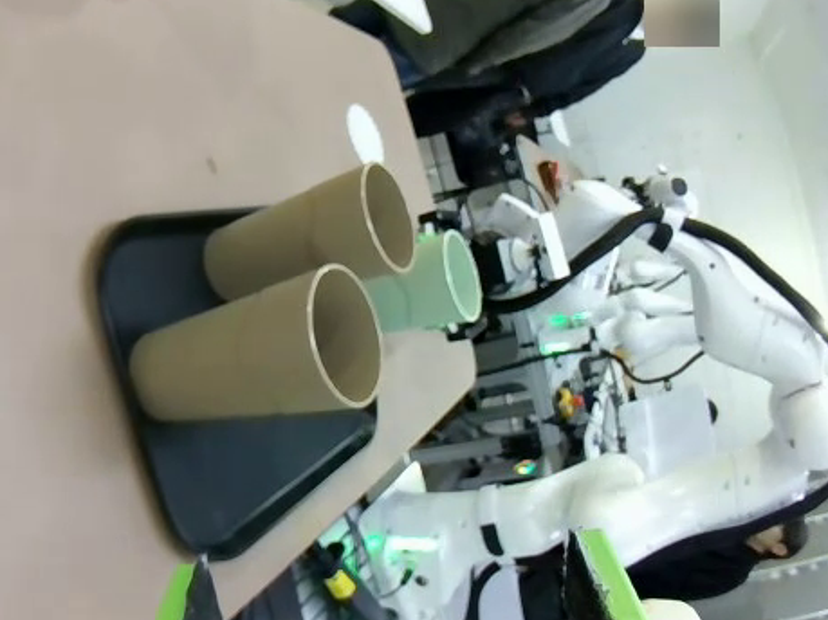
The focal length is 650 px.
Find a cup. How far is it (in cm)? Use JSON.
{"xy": [291, 348], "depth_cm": 34.9}
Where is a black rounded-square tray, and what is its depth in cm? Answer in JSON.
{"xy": [226, 476], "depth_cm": 46.2}
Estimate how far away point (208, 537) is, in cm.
43.7
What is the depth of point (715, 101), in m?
4.131
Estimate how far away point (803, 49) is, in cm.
342.4
